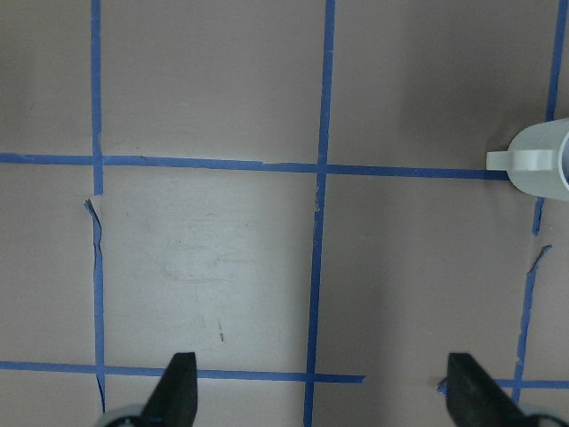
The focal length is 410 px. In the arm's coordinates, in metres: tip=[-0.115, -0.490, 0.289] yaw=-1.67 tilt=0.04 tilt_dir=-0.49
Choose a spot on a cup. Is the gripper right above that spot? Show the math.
Cup: at (534, 162)
Spot straight below the gripper: (296, 246)
Error right in the picture ≈ 0.209 m
Error up in the picture ≈ 0.084 m
Picture right, in the arm's axes = (cos(yaw), sin(yaw)) = (cos(-1.67), sin(-1.67)) = (-0.099, -0.995)
Picture up, in the arm's axes = (-sin(yaw), cos(yaw)) = (0.995, -0.099)
Move = error right × picture right + error up × picture up = 0.209 × (-0.099, -0.995) + 0.084 × (0.995, -0.099) = (0.063, -0.216) m
Target = tip + move = (-0.115, -0.490) + (0.063, -0.216) = (-0.052, -0.706) m
Distance to move = √(0.063² + (-0.216)²) = 0.225 m
Lined up (within 0.02 m)? 0.225 ≥ 0.02, so no
